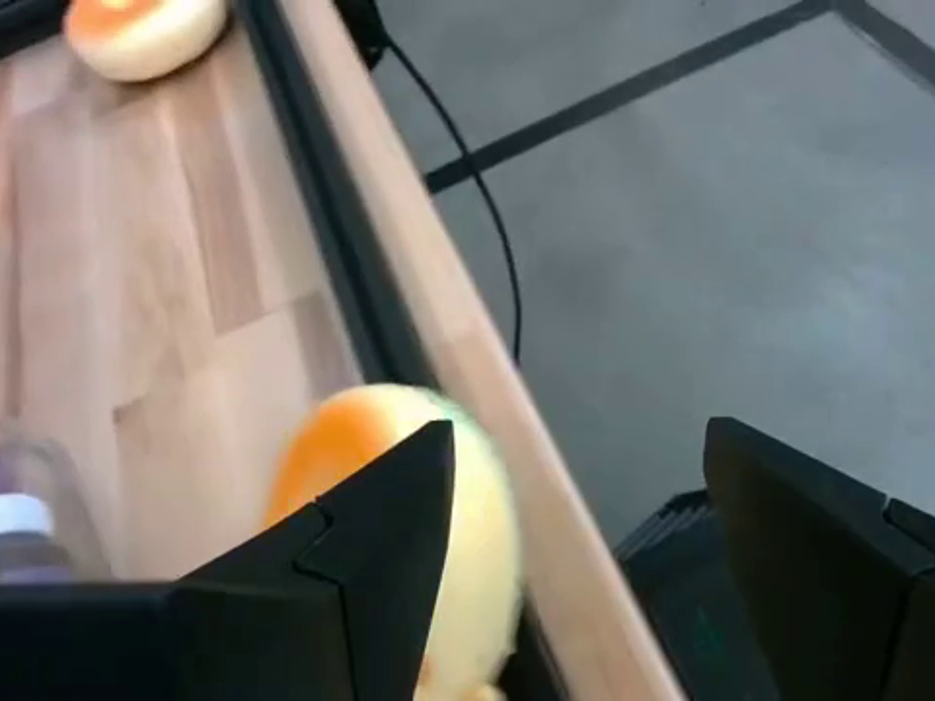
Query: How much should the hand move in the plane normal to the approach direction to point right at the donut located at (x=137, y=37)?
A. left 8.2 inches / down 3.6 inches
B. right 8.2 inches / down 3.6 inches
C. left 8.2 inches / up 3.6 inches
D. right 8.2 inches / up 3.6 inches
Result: C.
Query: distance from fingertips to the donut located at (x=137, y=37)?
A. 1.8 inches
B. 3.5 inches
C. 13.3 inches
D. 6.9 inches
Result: C.
